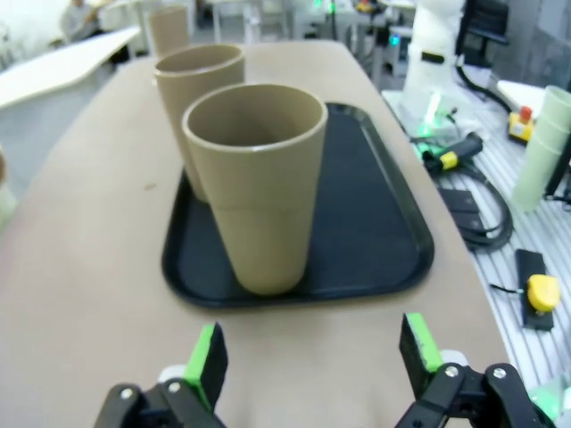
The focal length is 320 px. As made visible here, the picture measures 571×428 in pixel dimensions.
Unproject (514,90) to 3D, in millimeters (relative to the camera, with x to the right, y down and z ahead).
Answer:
(725, -407, 786)

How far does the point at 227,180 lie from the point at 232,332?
0.457ft

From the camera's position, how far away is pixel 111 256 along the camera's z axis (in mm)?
308

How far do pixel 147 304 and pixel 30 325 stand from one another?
142 mm

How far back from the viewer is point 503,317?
1.266ft

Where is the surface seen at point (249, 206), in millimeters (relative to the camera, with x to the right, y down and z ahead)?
(-20, -7, 184)

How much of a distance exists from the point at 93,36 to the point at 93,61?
97.14 inches

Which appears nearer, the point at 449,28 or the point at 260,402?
the point at 260,402

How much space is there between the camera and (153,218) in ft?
1.13

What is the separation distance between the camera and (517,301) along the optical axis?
399 millimetres

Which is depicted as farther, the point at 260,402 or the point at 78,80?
the point at 78,80

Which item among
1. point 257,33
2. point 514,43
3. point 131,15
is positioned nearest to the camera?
point 257,33

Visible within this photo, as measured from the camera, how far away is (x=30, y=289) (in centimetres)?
27.6

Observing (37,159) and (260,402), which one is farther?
(37,159)

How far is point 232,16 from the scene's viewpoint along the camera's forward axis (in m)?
2.82

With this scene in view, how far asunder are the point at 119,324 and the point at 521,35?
136.44 inches

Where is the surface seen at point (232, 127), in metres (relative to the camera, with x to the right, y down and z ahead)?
(-0.037, -0.064, 0.222)

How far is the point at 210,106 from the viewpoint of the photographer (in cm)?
20.3

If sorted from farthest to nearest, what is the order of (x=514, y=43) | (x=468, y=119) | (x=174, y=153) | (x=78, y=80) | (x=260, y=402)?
(x=514, y=43), (x=78, y=80), (x=468, y=119), (x=174, y=153), (x=260, y=402)

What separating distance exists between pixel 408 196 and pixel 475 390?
0.936 feet

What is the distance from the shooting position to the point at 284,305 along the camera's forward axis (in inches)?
10.57

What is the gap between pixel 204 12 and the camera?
365.5 cm

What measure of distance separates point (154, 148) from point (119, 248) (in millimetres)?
186
